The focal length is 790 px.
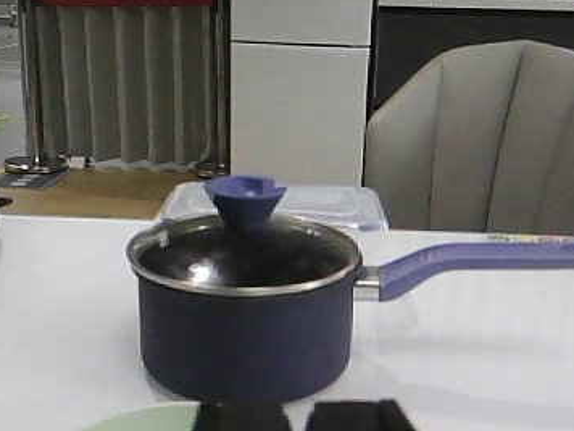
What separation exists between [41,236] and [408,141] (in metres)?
0.984

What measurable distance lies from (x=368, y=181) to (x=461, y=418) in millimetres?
1168

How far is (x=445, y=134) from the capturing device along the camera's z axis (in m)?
1.706

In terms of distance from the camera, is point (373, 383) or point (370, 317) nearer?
point (373, 383)

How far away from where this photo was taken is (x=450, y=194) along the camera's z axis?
5.628ft

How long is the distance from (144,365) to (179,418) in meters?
0.155

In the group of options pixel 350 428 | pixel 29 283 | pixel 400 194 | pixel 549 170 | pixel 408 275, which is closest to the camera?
pixel 350 428

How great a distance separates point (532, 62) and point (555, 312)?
3.409ft

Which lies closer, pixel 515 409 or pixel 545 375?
pixel 515 409

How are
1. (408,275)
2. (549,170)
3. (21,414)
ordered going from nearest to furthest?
(21,414), (408,275), (549,170)

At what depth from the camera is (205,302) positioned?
0.514m

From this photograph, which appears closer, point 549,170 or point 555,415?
point 555,415

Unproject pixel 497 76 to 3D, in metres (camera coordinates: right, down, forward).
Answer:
(0.441, -0.290, 1.685)

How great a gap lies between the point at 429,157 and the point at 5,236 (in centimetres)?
104.7

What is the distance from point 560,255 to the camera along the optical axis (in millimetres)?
569

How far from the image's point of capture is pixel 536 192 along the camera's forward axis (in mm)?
1613

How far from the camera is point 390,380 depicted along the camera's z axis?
0.594 metres

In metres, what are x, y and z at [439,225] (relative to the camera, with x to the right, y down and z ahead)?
(0.330, 0.021, 1.724)

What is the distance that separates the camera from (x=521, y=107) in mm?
1655

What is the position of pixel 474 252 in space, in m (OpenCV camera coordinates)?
(0.136, 0.027, 0.577)

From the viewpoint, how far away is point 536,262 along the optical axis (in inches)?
22.44

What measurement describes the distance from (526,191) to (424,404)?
115.1cm

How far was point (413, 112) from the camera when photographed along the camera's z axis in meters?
1.690
